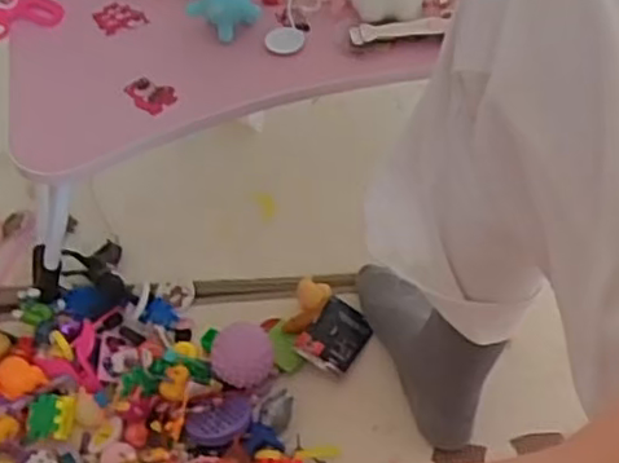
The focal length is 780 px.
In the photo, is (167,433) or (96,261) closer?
(167,433)

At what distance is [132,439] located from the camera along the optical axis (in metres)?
0.74

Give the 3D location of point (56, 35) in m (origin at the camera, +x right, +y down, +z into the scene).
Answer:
(-0.239, -0.185, 0.738)

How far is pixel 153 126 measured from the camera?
2.211ft

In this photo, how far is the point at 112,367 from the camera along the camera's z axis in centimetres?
79.0

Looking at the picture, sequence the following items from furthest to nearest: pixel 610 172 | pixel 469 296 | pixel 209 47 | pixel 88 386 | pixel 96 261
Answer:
1. pixel 96 261
2. pixel 88 386
3. pixel 209 47
4. pixel 469 296
5. pixel 610 172

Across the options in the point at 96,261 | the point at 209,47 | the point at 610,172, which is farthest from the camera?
the point at 96,261

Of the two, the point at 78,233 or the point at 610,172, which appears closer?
the point at 610,172

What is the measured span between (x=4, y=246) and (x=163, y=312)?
0.747 ft

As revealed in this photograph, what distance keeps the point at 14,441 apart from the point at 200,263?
0.975 feet

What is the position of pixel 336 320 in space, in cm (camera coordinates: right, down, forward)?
(2.8, 9.2, 81.6)

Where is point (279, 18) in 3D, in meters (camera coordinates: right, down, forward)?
(-0.029, -0.204, 0.744)

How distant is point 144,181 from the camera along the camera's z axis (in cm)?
88.8

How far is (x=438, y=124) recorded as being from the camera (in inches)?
21.77

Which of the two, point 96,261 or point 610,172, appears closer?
point 610,172

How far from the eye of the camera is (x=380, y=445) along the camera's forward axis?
744 millimetres

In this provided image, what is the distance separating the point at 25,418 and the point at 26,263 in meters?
0.19

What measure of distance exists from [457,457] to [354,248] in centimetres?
29.8

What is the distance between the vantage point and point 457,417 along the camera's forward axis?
0.73 meters

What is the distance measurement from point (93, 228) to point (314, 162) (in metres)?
0.27

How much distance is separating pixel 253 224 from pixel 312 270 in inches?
3.61

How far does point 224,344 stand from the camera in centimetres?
75.7

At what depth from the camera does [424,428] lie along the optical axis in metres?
0.75
